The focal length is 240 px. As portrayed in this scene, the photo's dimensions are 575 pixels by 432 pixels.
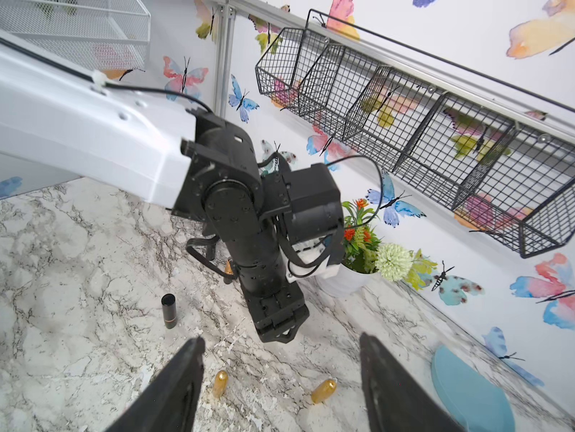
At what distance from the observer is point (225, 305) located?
0.460m

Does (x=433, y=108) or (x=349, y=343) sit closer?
(x=433, y=108)

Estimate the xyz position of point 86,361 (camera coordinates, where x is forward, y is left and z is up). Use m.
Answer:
(0.340, 0.297, -0.199)

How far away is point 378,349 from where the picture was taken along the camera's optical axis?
87mm

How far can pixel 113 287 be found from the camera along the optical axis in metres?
0.419

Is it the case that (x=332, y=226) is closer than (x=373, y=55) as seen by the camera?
Yes

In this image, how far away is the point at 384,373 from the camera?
0.257ft

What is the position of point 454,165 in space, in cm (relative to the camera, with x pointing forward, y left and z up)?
(50.2, -33.2, 9.5)

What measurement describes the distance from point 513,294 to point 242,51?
88.0 cm

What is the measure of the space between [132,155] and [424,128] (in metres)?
0.508

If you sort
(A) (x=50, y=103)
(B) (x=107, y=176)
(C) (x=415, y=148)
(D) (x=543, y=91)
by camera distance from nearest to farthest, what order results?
(A) (x=50, y=103), (B) (x=107, y=176), (D) (x=543, y=91), (C) (x=415, y=148)

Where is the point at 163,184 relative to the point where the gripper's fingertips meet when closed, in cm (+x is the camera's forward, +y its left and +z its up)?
(5.4, 7.5, 6.9)

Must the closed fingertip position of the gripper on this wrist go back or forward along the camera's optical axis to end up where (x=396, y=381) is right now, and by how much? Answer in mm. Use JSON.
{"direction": "back", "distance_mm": 23}

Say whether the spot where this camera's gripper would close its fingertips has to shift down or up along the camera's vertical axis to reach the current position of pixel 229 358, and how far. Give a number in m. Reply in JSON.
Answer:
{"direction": "down", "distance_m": 0.171}

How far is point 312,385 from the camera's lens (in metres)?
0.414

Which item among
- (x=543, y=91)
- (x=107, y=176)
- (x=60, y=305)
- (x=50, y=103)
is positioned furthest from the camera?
(x=543, y=91)

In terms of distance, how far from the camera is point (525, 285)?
515 millimetres

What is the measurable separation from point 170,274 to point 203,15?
2.121 feet

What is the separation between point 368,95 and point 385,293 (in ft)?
1.400

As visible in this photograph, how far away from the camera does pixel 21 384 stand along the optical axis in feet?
0.995

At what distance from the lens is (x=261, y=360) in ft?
1.360

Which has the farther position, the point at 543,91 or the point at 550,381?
the point at 550,381

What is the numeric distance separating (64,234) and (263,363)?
1.481ft

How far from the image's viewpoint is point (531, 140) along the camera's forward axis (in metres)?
0.407

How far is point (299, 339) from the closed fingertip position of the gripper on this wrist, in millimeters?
402

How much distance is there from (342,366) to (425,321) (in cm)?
25.4

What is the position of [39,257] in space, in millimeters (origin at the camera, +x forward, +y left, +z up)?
(413, 451, -70)
